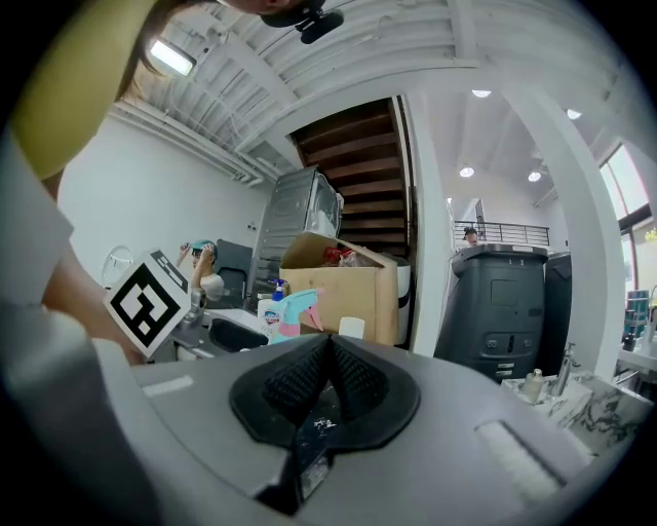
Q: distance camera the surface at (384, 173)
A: 1.635 metres.
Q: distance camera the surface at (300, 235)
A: 0.755 metres.
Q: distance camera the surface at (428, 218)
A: 0.679 metres.
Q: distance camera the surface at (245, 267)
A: 2.527 metres.
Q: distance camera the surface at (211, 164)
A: 1.981 metres.
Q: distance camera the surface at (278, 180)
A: 1.374 metres.
